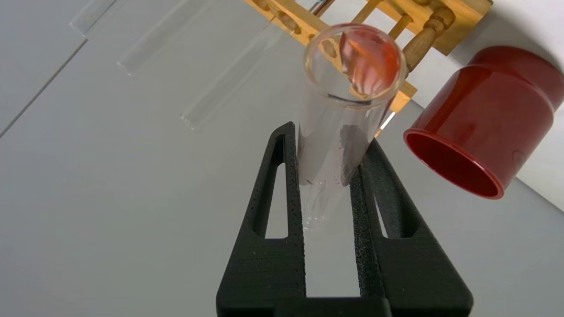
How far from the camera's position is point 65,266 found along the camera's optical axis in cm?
44.1

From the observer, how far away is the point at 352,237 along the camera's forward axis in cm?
41.8

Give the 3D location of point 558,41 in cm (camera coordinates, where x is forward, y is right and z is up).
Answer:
(20.0, 17.2, 7.3)

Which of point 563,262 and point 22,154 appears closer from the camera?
point 563,262

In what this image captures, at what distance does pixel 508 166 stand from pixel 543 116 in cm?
4.3

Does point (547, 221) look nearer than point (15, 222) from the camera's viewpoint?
Yes

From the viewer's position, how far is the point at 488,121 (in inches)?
8.46

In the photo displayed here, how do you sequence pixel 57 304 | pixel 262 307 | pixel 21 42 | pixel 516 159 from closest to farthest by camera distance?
pixel 262 307
pixel 516 159
pixel 57 304
pixel 21 42

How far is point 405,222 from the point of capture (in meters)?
0.086

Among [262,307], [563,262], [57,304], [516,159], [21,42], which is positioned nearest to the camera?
[262,307]

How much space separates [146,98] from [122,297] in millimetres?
255

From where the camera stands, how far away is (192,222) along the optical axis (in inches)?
17.06

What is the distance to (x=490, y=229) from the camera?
40.9 centimetres

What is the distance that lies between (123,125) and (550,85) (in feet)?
1.494

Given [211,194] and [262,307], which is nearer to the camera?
[262,307]

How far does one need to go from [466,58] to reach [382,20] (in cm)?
8.8

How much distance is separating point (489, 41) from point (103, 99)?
448 mm

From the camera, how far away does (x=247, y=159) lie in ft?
1.430

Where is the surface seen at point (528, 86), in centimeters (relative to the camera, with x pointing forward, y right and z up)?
(21.5, 16.4, 4.8)

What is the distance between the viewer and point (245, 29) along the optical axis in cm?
45.3

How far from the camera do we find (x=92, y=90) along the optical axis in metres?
0.459

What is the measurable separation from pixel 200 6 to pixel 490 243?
487 mm

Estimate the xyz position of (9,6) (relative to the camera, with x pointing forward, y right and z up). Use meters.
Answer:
(0.481, -0.387, 0.217)
